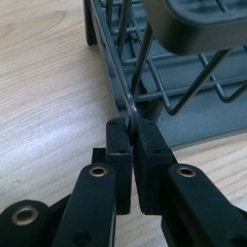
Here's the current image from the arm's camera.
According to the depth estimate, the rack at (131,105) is 3.4 inches from the camera.
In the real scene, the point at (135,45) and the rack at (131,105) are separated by 2.4 inches, point to point.
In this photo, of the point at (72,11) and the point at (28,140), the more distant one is the point at (72,11).
